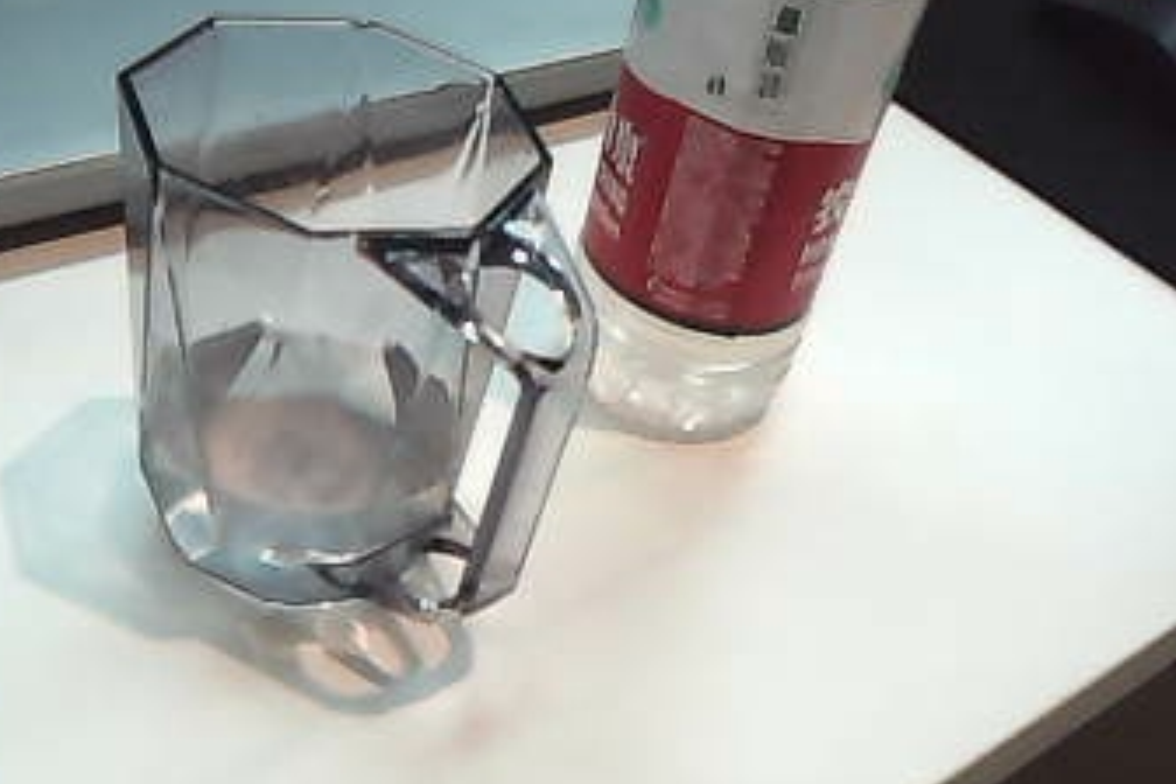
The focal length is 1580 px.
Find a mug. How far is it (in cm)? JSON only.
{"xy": [337, 309], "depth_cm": 28.4}
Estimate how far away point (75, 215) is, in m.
0.437
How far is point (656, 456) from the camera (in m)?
0.414
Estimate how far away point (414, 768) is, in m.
0.328
